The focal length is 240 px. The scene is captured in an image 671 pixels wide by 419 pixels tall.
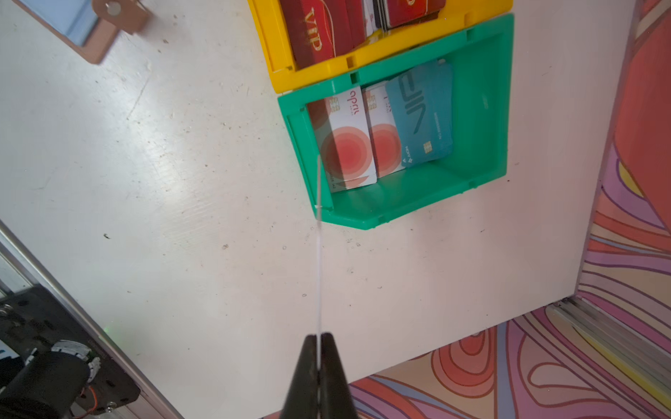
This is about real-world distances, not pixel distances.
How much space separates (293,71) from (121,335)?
1.221ft

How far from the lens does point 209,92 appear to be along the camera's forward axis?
0.222 m

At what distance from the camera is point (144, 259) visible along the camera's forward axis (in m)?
0.267

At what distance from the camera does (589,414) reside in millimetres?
385

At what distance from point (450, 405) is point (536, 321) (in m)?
0.249

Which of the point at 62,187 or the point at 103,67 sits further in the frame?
the point at 62,187

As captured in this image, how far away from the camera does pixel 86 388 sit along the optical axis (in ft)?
0.986

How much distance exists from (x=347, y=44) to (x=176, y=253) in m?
0.278

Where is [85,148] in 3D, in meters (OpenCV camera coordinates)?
(-0.238, -0.055, 0.215)

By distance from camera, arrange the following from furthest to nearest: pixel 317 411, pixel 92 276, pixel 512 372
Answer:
1. pixel 512 372
2. pixel 92 276
3. pixel 317 411

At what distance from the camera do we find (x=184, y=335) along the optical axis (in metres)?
0.317

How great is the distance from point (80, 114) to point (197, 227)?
0.140 metres

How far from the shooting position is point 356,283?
0.347 meters

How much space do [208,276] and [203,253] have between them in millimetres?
32

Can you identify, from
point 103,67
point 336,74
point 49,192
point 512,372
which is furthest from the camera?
point 512,372

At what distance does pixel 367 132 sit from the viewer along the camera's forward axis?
0.245 m

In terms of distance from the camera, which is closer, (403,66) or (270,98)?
(403,66)

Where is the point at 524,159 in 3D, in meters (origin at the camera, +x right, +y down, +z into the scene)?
(0.245, -0.062, 0.331)

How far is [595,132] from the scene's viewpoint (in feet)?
1.115

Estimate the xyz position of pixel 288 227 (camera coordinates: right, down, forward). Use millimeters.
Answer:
(-59, 21, 292)

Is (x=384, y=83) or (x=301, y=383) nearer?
(x=301, y=383)

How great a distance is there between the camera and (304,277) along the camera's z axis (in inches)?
12.75

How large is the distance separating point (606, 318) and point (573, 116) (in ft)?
1.210
